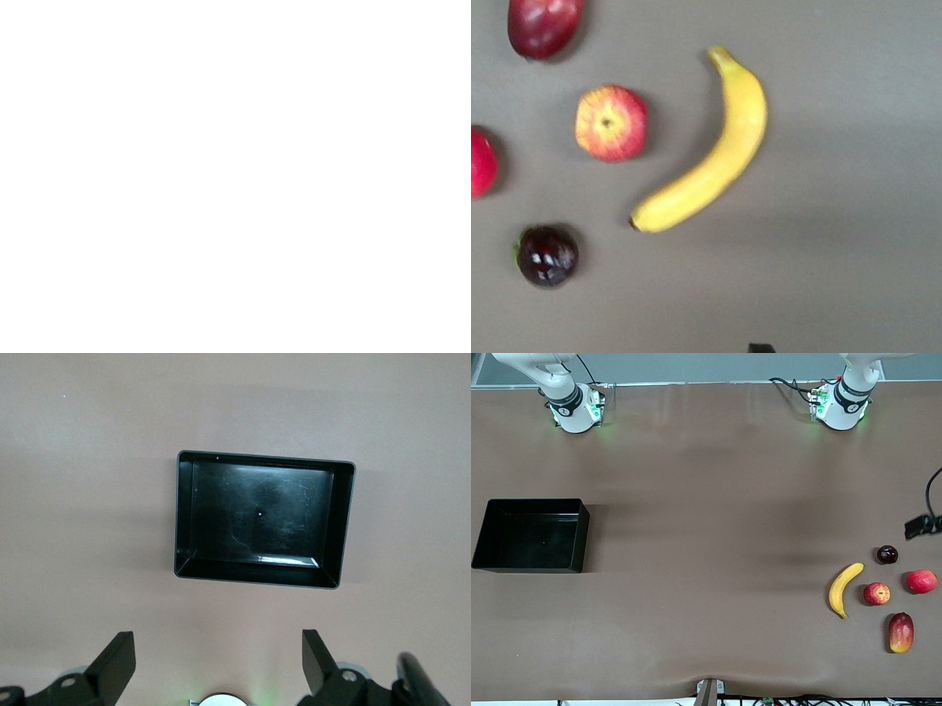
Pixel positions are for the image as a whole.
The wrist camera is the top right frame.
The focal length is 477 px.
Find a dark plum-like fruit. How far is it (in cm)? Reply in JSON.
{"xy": [547, 255], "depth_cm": 44.9}
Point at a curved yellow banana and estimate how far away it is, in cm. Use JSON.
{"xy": [713, 153], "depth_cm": 44.6}
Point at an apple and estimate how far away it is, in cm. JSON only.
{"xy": [610, 122], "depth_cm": 41.4}
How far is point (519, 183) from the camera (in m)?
0.49
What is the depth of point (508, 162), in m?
0.49
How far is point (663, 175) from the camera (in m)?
0.48
